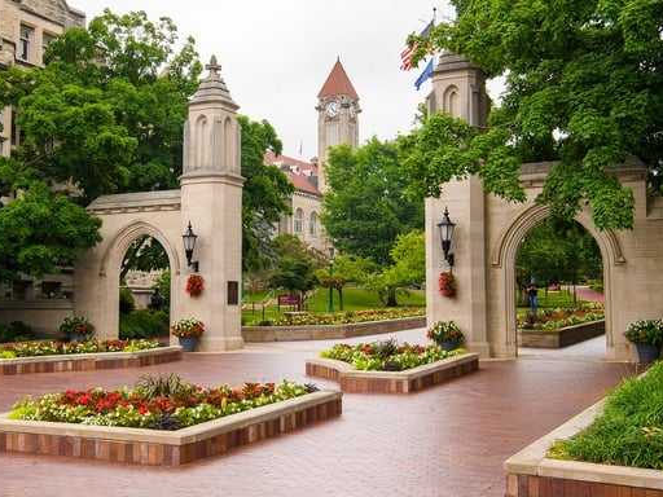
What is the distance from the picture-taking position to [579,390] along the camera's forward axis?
529 inches

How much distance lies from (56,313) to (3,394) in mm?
13060

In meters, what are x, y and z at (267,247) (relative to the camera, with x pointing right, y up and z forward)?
(-4.58, 0.05, 55.49)

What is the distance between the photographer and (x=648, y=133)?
17083mm

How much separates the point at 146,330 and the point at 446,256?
13318 millimetres

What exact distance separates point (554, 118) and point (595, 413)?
7453mm

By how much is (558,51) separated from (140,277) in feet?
139

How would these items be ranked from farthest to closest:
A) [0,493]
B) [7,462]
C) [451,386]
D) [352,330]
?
[352,330] > [451,386] > [7,462] > [0,493]

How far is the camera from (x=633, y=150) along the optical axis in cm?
1706

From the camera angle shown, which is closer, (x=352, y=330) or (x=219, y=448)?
(x=219, y=448)

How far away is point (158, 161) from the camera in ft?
94.0

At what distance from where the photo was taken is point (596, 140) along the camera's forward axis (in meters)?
13.6

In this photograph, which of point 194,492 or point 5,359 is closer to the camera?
point 194,492

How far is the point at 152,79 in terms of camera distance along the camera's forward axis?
98.3 ft

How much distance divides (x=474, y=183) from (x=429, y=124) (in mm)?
4139

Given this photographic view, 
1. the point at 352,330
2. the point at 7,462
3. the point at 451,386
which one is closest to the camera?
the point at 7,462

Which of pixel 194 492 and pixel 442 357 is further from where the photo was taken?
pixel 442 357

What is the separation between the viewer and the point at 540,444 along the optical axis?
6.99 m

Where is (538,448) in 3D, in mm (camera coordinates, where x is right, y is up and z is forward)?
(1804, -1748, 6827)

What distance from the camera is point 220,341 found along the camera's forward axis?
906 inches

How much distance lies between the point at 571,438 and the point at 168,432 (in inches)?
154

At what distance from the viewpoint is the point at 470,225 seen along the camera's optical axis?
2021 cm

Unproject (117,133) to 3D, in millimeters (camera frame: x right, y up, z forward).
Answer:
(-6538, 3496, 23603)
